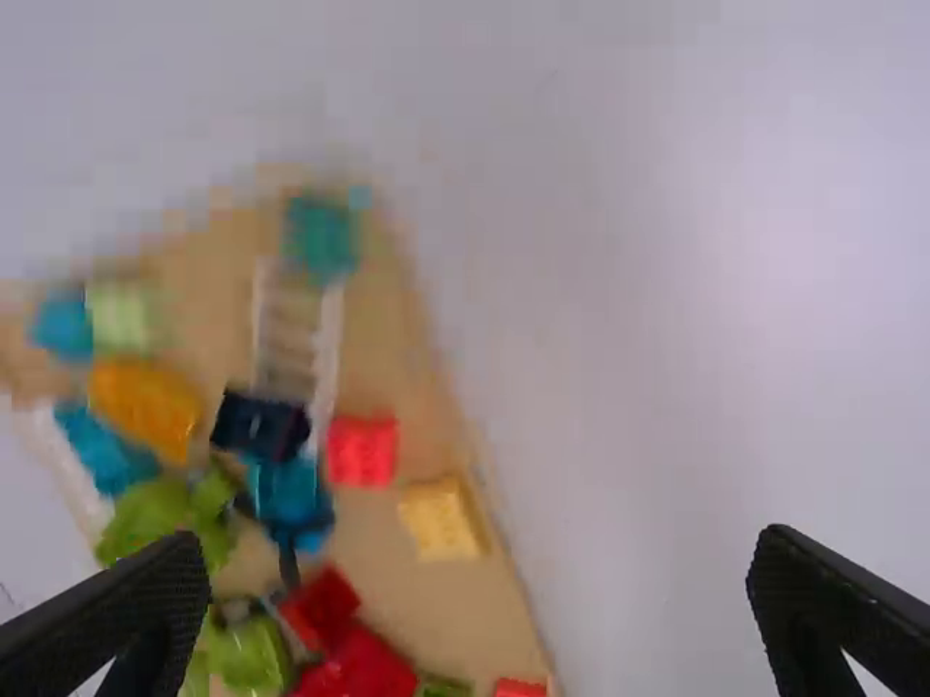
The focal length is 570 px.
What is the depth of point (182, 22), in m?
0.26
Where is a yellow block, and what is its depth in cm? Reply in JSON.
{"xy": [438, 514], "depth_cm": 29.9}
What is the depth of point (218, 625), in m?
0.37
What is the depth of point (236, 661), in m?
0.35
